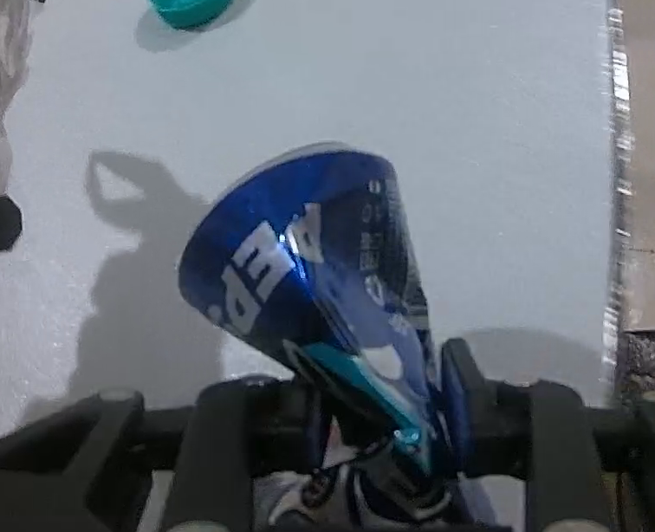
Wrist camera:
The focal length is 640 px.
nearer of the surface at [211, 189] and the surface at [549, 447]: surface at [549, 447]
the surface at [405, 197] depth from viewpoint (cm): 26
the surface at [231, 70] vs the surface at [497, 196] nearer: surface at [497, 196]
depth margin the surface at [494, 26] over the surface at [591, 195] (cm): 5
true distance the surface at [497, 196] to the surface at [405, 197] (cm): 4
